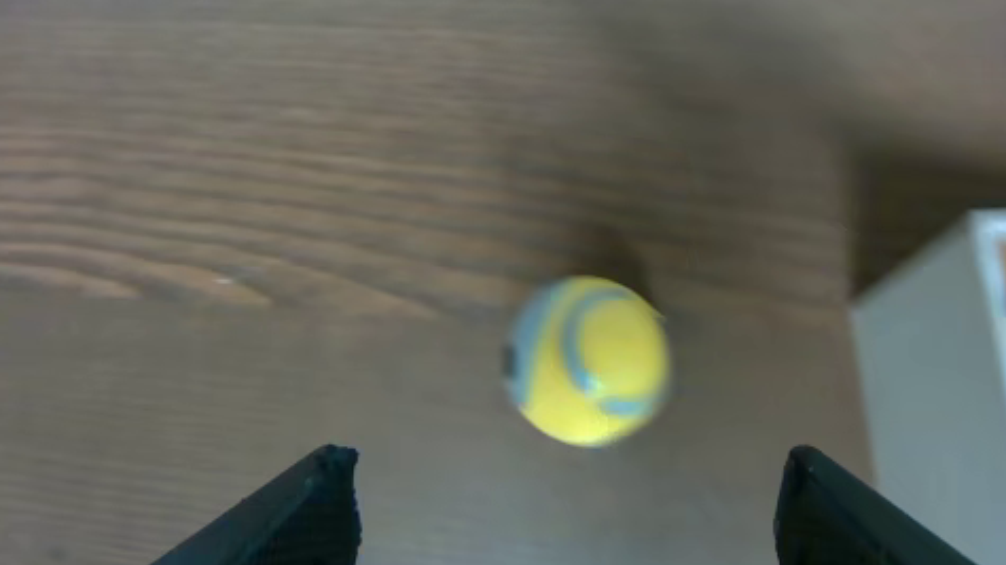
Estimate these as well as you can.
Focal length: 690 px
Q: How wide do my fingers need to spread to hold the yellow-and-blue toy seen at x=585, y=360 (metres)? Format: JSON
A: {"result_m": 0.055}
Q: Need depth of the yellow-and-blue toy seen at x=585, y=360 from the camera. [metres] Format: JSON
A: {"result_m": 0.220}
